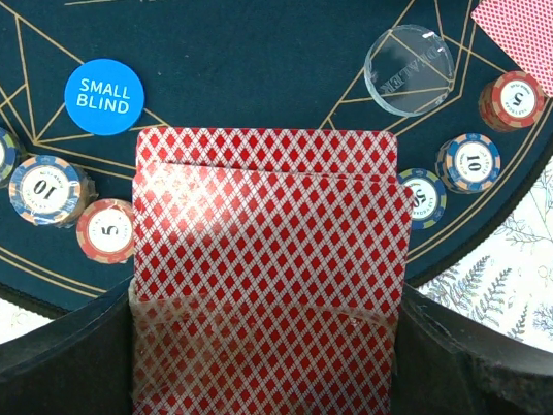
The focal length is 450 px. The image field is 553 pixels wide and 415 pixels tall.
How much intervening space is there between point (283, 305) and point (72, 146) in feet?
0.769

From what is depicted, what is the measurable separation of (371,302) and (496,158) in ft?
0.816

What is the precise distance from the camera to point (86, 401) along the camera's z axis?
0.202 ft

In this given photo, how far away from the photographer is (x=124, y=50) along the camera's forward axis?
295 millimetres

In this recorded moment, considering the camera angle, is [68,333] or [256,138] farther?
[256,138]

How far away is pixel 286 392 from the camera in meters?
0.106

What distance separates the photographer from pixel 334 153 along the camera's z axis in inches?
4.28

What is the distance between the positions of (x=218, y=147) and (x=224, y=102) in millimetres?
205

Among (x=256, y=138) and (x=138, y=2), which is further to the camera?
(x=138, y=2)

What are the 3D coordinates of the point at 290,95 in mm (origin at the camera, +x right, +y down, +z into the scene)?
(9, -77, 310)

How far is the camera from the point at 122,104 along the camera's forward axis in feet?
0.947

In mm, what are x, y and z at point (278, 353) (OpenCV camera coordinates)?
(0, 35, 106)

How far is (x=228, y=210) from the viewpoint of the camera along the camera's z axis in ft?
0.341

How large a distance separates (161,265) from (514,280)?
308 mm

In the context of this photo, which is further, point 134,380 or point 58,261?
point 58,261

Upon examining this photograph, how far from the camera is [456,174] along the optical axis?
306mm

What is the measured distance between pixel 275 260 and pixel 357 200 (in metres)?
0.024

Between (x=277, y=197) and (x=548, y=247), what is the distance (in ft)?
1.017

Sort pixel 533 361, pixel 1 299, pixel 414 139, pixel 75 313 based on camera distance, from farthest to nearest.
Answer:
pixel 414 139 > pixel 1 299 > pixel 75 313 > pixel 533 361

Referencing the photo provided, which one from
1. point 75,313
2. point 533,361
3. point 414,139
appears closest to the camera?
point 533,361

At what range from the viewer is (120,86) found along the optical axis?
0.949ft

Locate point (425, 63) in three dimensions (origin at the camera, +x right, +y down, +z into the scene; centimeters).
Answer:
(10.5, -10.2, 32.0)

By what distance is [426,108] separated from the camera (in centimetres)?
32.0
